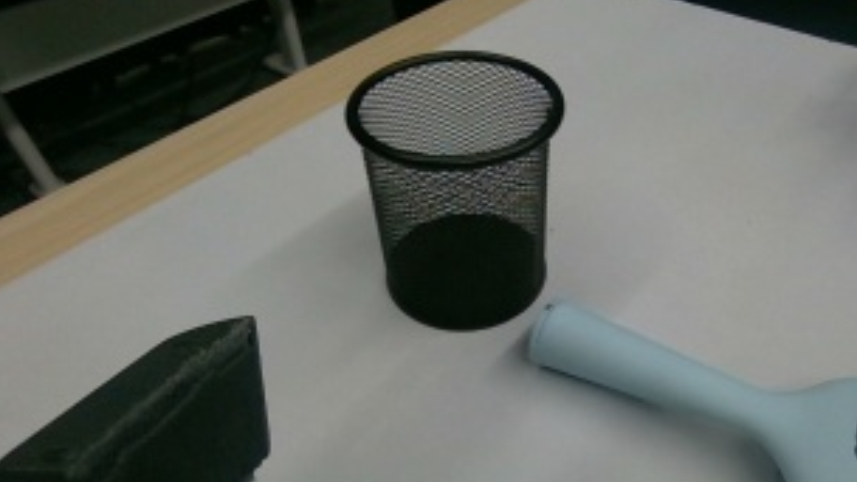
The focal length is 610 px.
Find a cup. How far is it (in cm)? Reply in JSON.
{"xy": [455, 184], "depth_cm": 23.2}
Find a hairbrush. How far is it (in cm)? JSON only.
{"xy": [742, 412], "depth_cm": 23.4}
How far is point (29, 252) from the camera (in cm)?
36.8
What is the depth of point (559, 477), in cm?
24.7
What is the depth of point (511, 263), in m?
0.278
